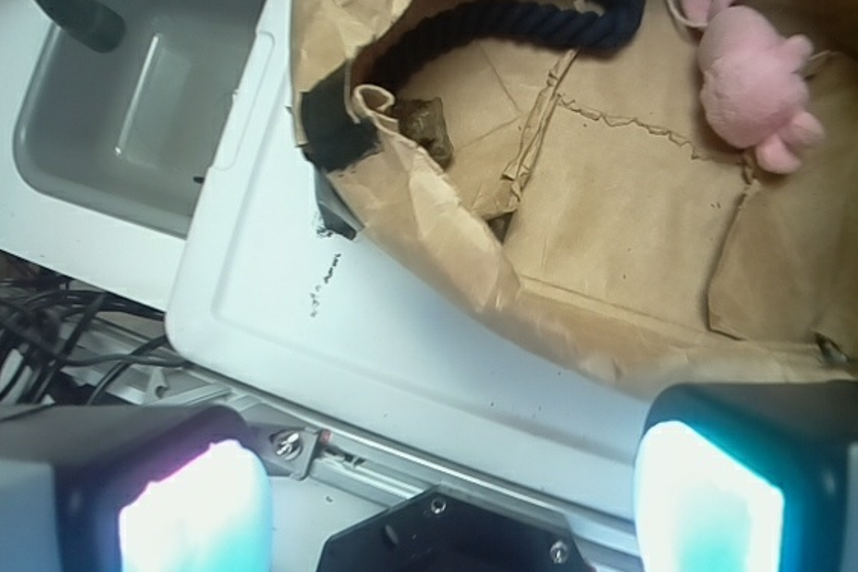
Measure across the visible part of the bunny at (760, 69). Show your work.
Physical size ≈ 4.4 cm
Edges: (702, 81), (808, 61)
Size in pixels = √((808 - 702)² + (81 - 61)²) = 108 px
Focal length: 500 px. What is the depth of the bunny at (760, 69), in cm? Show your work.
Depth = focal length · physical size / size in pixels = 500 · 4.4 / 108 = 20.4 cm
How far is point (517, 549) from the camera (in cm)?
22.7
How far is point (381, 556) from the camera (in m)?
0.24
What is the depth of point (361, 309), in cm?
26.6
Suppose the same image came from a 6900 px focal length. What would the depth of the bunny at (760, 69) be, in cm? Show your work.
Depth = focal length · physical size / size in pixels = 6900 · 4.4 / 108 = 281.1 cm
